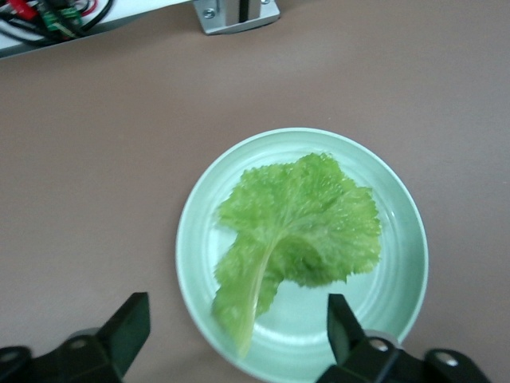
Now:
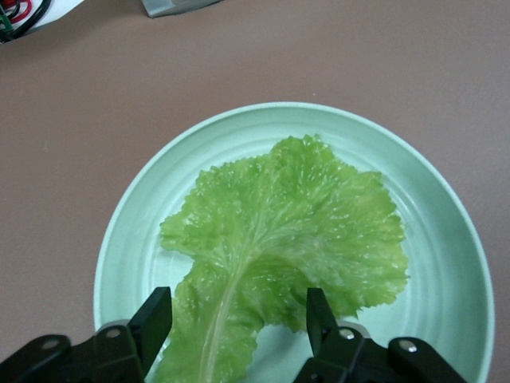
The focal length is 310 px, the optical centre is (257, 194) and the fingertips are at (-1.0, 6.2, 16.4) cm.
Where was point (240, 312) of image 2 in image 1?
[268, 271]
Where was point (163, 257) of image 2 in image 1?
[216, 229]
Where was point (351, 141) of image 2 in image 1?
[353, 161]
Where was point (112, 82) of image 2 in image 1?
[174, 87]
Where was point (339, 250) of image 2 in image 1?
[338, 237]
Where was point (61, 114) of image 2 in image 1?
[132, 109]
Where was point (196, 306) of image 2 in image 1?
[241, 265]
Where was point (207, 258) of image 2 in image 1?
[250, 233]
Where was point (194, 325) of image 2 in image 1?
[240, 277]
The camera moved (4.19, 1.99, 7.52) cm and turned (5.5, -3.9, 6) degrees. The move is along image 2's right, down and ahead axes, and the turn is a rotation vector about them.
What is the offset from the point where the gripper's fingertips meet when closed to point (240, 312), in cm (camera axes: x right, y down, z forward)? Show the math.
In image 1: (268, 271)
Lens distortion: small
Corrected for the turn = (268, 271) rotated by (-5.5, 3.9, -6) degrees = (300, 301)
Shift in x = 300 − 240 = 60 px
Pixels from centre = 300 − 257 = 43 px
Depth = (focal length × move right − pixels from centre × move ahead) / shift = (310 × 4.19 − 43 × 7.52) / 60 = (1298.9 − 323.36) / 60 = 975.54 / 60 = 16.3 cm
Right of the camera = (x − centre x) × depth / focal length = (240 − 257) × 16.3 / 310 = -0.9 cm
Down from the camera = (y − centre y) × depth / focal length = (312 − 194) × 16.3 / 310 = 6.2 cm
From the fingertips = (right, down, depth) − fingertips = (-0.9, 6.2, 16.3) − (-1.0, 6.2, 16.4) = (0.1, 0.0, -0.1) cm
Between the fingers? yes
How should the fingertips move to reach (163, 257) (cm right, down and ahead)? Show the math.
In image 1: (216, 229)
Lens distortion: small
Corrected for the turn = (216, 229) rotated by (-5.5, 3.9, -6) degrees = (242, 262)
Shift in x = 242 − 163 = 79 px
Pixels from centre = 242 − 257 = -15 px
Depth = (focal length × move right − pixels from centre × move ahead) / shift = (310 × 4.19 − (-15) × 7.52) / 79 = (1298.9 − (-112.8)) / 79 = 1411.7 / 79 = 17.9 cm
Right of the camera = (x − centre x) × depth / focal length = (163 − 257) × 17.9 / 310 = -5.4 cm
Down from the camera = (y − centre y) × depth / focal length = (257 − 194) × 17.9 / 310 = 3.6 cm
From the fingertips = (right, down, depth) − fingertips = (-5.4, 3.6, 17.9) − (-1.0, 6.2, 16.4) = (-4.4, -2.6, 1.5) cm
Between the fingers? no
